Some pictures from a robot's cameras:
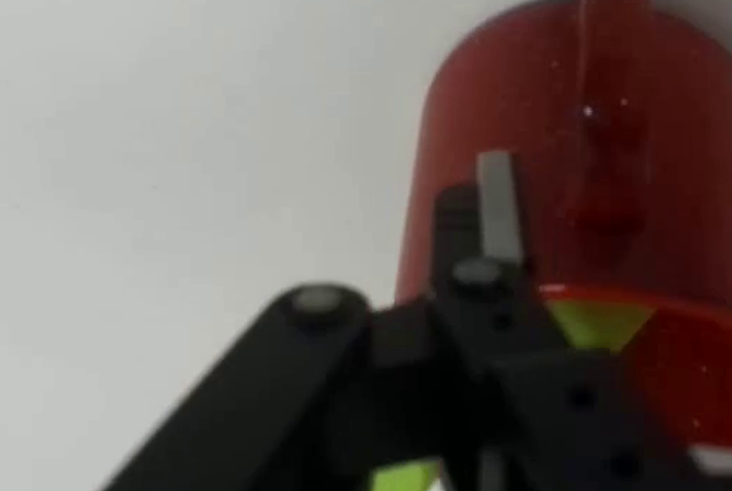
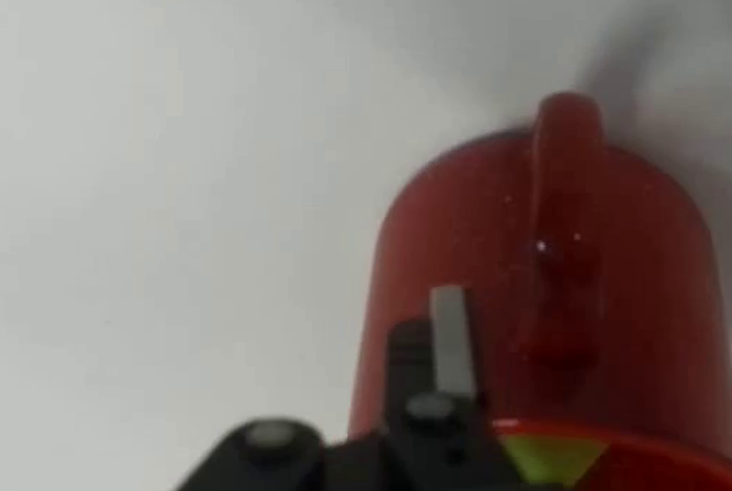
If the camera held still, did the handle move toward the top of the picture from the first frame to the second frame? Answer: No.
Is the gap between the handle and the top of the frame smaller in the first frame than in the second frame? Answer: Yes.
